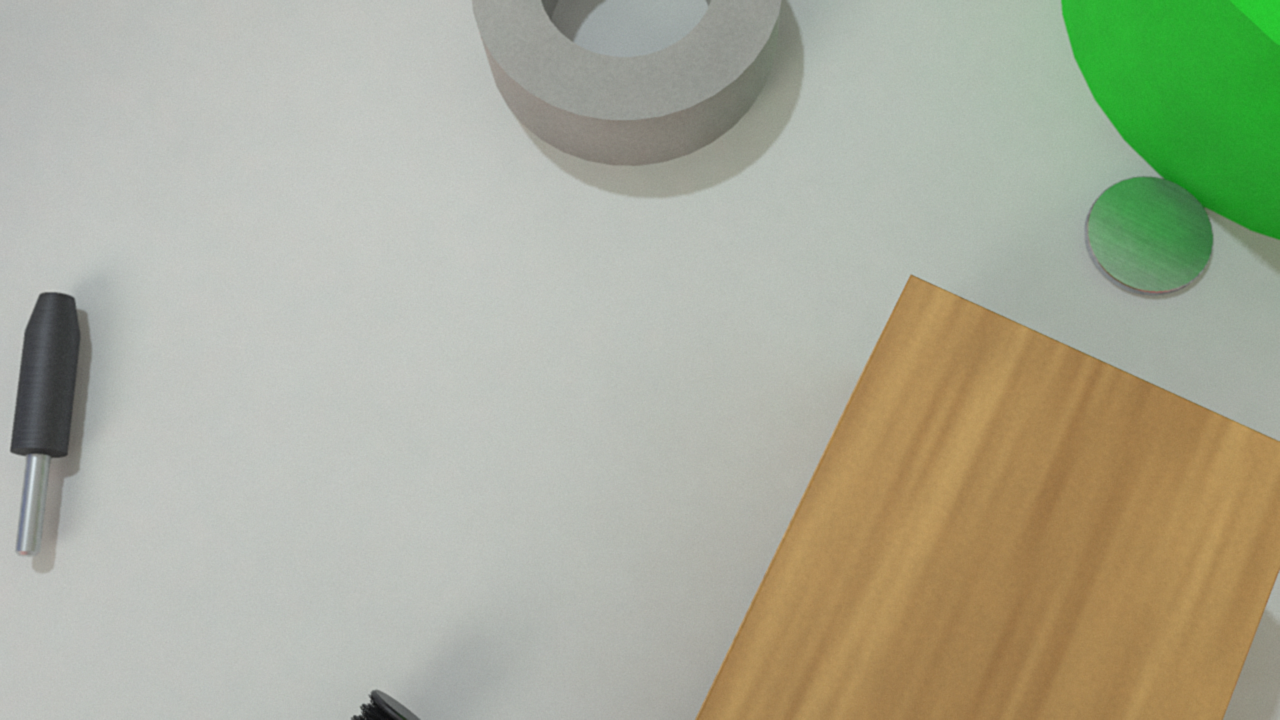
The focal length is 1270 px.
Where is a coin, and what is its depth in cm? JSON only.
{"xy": [1148, 235], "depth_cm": 22.9}
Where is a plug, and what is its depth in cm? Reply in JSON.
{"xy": [44, 406], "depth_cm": 22.1}
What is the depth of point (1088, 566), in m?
0.17
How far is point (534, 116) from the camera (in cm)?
23.2
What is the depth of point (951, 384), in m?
0.17
